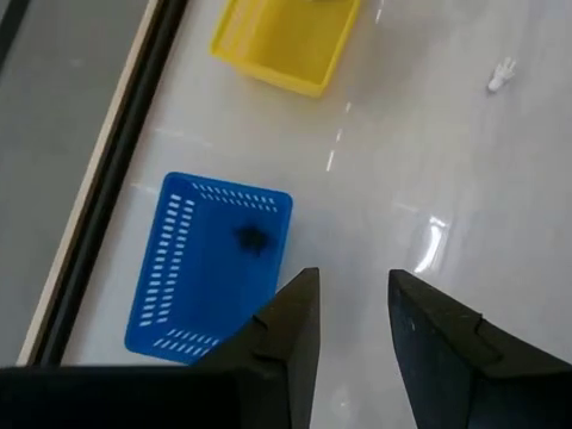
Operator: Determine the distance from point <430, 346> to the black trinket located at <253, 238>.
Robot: 309 mm
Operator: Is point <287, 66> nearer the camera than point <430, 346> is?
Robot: no
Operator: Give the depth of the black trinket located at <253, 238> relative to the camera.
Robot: 376 mm
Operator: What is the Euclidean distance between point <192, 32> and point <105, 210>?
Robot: 206 mm
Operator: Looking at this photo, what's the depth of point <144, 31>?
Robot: 416 mm
